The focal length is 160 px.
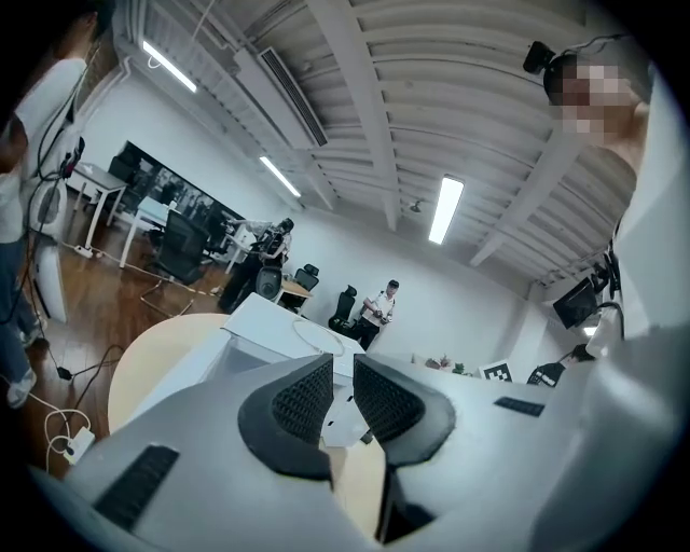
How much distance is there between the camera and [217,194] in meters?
2.813

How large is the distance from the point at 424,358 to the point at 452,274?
62.75 inches

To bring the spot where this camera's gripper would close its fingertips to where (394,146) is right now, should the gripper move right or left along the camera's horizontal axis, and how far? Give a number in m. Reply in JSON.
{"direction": "right", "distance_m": 0.617}

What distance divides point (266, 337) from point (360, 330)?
8.754ft

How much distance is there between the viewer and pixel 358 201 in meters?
3.560

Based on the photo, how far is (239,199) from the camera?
129.58 inches

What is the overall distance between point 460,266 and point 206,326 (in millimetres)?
3487

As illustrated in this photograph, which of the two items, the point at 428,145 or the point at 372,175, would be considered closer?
the point at 428,145

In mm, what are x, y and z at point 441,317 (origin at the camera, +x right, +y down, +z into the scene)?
(1706, 740, 2612)

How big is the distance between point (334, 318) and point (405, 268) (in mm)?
1654

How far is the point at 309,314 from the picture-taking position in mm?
3513

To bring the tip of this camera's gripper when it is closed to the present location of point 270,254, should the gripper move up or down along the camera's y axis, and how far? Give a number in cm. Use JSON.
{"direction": "up", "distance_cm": 32.3}

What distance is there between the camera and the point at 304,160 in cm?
265.4

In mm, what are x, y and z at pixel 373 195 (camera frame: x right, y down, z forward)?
(556, -1607, 3029)

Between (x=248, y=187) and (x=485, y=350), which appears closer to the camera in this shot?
(x=485, y=350)

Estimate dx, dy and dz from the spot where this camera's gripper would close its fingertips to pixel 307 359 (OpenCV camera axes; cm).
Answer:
(-3.2, -0.1, -1.5)

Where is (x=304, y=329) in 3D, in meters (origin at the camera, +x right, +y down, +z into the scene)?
(-0.121, 0.157, 0.458)

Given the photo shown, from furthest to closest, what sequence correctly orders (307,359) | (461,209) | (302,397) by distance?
(461,209) > (307,359) > (302,397)

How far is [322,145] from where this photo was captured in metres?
1.902

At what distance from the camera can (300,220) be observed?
4277 mm

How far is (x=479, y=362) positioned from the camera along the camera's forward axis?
7.142ft

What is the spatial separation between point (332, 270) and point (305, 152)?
2.448m

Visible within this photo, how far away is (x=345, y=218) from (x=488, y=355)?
411.0cm

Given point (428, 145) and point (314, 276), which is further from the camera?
point (314, 276)

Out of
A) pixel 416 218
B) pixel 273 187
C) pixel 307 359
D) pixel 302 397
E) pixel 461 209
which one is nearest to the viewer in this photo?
pixel 302 397

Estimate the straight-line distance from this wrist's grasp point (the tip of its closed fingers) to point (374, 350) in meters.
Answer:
3.130

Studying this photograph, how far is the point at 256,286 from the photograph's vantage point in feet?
6.259
